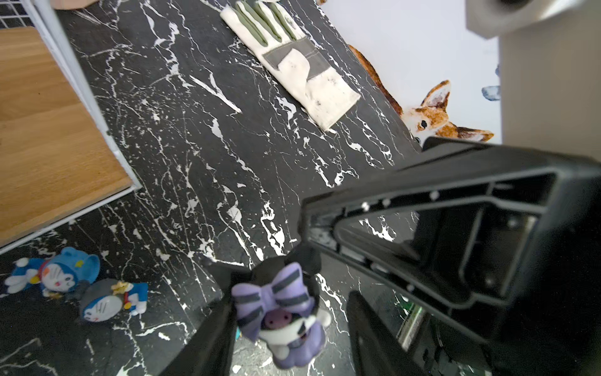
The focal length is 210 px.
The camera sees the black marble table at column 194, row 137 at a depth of 265 mm.
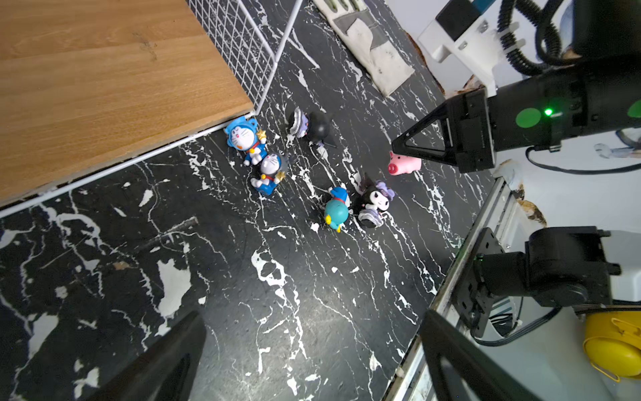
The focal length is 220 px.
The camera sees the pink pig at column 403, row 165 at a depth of 281 mm.
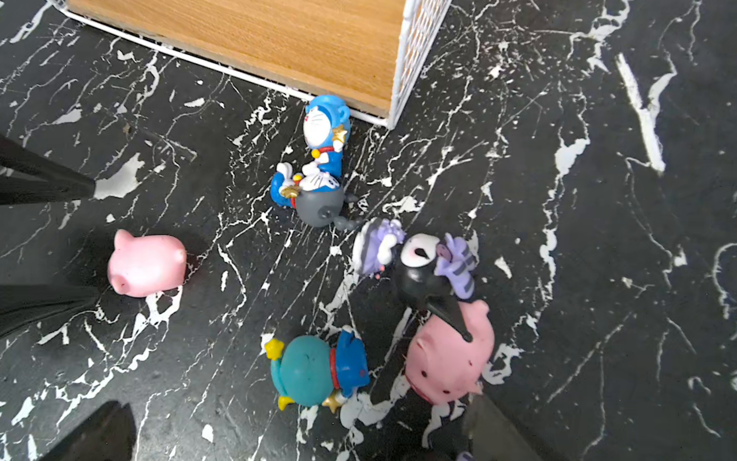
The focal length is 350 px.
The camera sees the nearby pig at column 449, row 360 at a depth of 171 mm.
